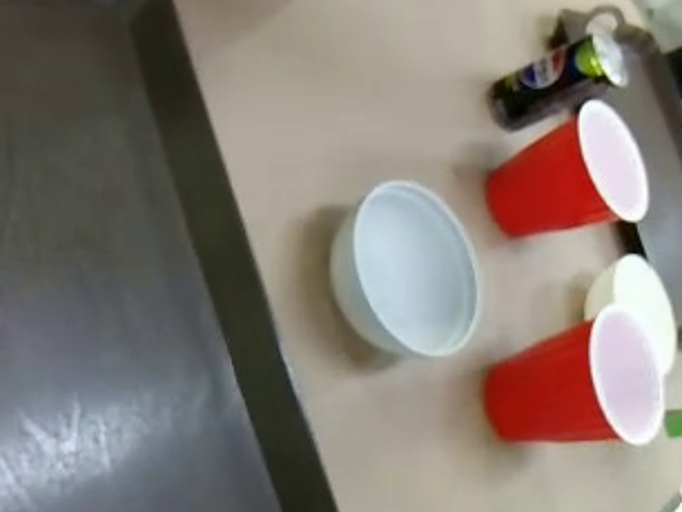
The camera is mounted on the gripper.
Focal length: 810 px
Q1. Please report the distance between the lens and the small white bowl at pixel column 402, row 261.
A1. Approx. 0.555 m

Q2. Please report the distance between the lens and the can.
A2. Approx. 0.658 m

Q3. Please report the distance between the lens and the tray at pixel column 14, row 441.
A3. Approx. 0.361 m

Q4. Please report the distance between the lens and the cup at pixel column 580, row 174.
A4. Approx. 0.566 m

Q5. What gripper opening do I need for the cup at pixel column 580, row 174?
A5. Approx. 0.075 m

